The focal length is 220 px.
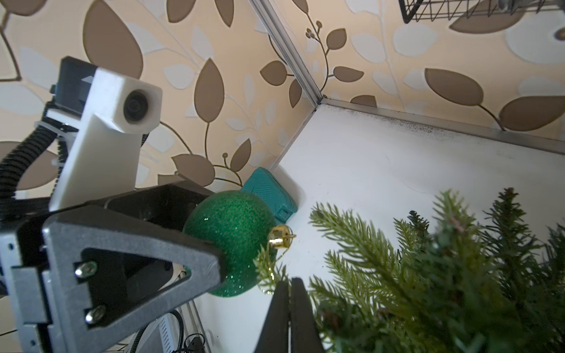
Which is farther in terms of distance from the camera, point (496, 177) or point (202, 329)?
point (202, 329)

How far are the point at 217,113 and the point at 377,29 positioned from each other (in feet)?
1.438

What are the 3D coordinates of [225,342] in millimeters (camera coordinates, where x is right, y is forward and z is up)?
(-137, 531, -372)

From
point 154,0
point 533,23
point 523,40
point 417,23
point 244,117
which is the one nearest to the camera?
point 533,23

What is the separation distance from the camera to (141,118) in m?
0.138

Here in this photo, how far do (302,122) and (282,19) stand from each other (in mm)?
324

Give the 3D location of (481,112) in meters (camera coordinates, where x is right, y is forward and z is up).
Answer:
(0.371, 0.394, 0.112)

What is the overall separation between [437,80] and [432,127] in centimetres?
10.3

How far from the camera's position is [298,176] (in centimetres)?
63.5

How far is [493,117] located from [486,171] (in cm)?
9.4

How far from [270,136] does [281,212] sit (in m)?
0.296

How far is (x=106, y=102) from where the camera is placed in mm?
122

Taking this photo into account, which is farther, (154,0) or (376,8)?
(154,0)

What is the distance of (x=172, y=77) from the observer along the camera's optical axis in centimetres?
52.7

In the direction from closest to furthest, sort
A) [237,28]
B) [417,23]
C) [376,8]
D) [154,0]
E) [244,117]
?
[417,23], [376,8], [154,0], [237,28], [244,117]

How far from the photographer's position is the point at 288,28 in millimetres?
589

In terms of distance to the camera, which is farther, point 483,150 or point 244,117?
point 244,117

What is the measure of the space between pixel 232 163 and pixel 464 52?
607mm

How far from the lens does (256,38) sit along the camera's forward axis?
0.604 m

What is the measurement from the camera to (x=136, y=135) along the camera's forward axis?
153 millimetres

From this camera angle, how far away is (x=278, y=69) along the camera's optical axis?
678 millimetres

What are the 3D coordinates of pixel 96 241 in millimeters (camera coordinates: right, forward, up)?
(-83, 98, -27)

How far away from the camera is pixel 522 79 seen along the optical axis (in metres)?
0.313
